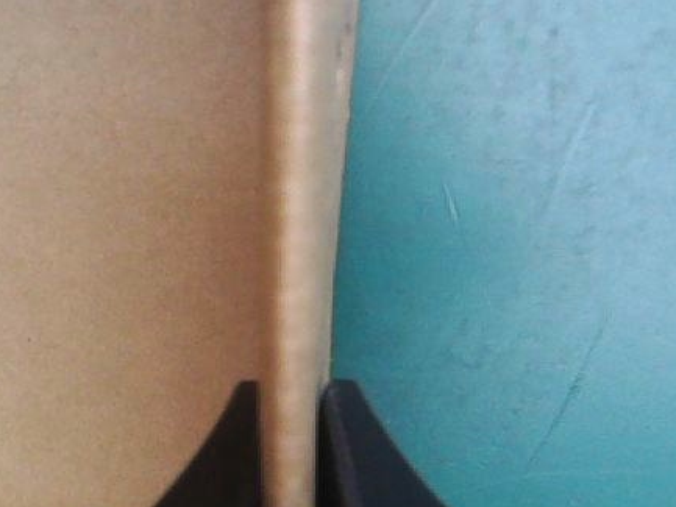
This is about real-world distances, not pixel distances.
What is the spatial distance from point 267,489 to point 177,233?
9.9 centimetres

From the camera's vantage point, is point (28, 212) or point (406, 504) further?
point (28, 212)

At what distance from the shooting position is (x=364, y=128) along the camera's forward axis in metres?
0.177

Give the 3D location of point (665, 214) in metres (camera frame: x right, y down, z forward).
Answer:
(0.074, -0.009, 0.181)

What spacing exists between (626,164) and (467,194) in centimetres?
3.5

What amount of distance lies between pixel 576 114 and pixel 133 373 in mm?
121

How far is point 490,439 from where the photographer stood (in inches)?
7.72

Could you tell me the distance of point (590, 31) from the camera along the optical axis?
171 millimetres

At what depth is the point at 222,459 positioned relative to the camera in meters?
0.093

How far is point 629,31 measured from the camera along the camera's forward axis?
171mm

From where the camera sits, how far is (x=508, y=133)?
0.580ft

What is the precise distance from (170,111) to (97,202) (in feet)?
0.093

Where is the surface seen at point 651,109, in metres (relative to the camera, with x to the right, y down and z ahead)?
(0.069, -0.032, 0.175)

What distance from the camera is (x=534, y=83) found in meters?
0.174

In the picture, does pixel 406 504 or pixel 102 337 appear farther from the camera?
pixel 102 337

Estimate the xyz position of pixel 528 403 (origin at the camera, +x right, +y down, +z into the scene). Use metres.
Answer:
(0.046, 0.037, 0.193)

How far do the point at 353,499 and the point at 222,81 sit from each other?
4.32 inches

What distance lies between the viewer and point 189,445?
194 millimetres

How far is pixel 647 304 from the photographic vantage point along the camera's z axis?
18.7 centimetres

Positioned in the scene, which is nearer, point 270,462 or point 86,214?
point 270,462

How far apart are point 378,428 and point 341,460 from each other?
0.011m
